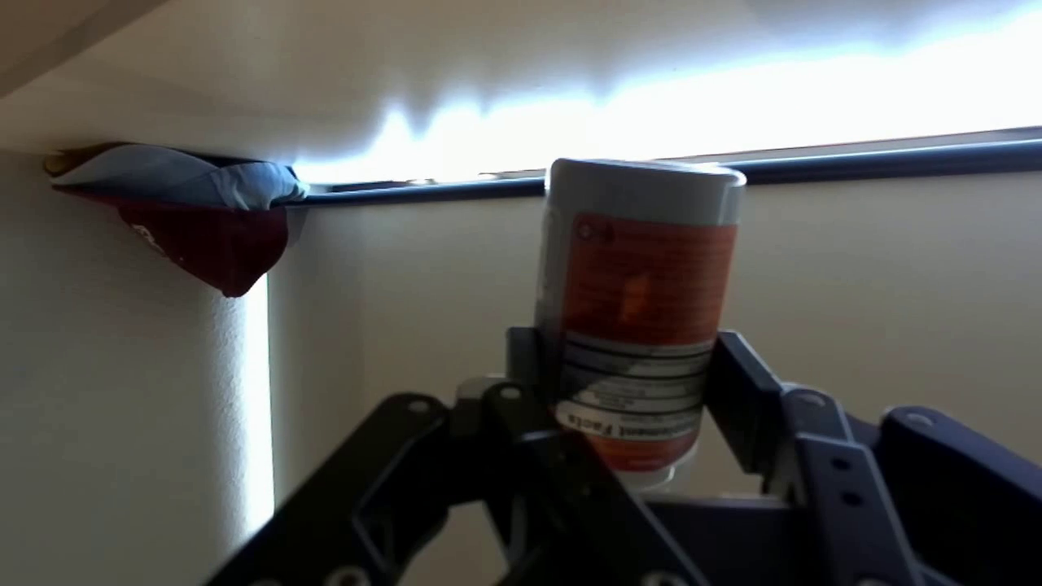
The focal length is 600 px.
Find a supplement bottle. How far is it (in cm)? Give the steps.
Pixel: (643, 309)
Opposite edges: (535, 315), (717, 331)
Span in pixels = sqrt((717 - 535)**2 + (331 - 315)**2) = 183 px
Actual span ~ 4.5 cm
Distance from the camera = focal length * actual span / span in pixels = 600 * 4.5 / 183 = 14.8 cm
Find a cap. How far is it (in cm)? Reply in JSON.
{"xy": [213, 244], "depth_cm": 72.9}
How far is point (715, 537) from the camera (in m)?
0.088
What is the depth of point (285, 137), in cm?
57.0
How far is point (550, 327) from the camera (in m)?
0.151
